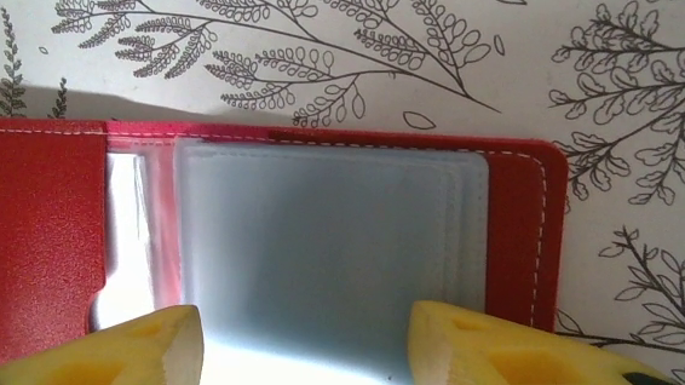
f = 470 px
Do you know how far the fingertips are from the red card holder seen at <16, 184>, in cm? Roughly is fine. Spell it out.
nine centimetres
